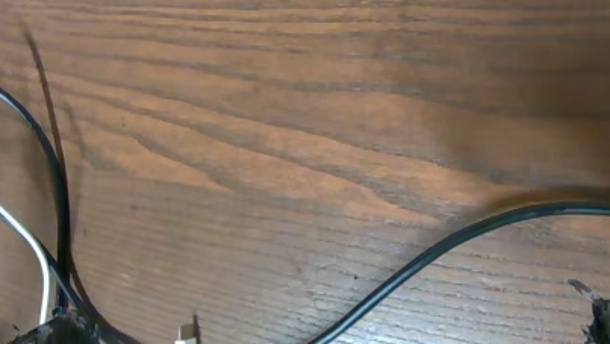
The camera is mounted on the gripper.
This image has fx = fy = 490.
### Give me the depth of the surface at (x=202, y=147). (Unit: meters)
0.246 meters

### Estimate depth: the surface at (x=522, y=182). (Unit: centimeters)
17.7 centimeters

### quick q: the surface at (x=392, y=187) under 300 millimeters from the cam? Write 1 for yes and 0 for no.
1

